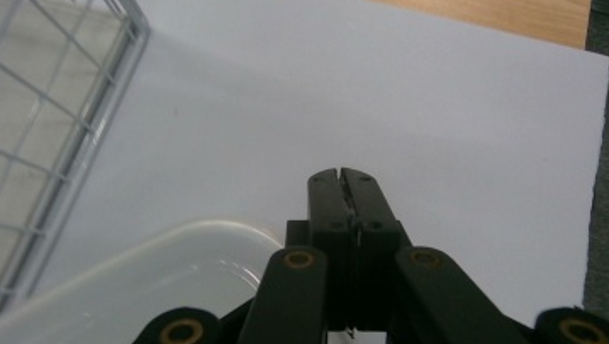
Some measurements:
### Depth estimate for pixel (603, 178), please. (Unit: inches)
Estimated at 36.0 inches.

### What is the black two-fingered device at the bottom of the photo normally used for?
Gripping and picking up objects

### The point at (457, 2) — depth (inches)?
8.3 inches or so.

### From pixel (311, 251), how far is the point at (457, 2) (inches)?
It comes to 7.8 inches.

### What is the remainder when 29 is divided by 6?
The remainder is 5, because 6 times 4 is 24 and 29 minus 24 is 5.

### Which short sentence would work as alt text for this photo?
A black gripper with closed fingers hovers over a white surface beside a wire basket and a translucent container.

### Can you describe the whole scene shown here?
A black robotic gripper with its jaws together points out over a plain white sheet. A white wire basket is partly visible at the upper left, with a translucent plastic container at the lower left. Some light wood-coloured surface shows at the top right, next to a dark grey area along the edge.

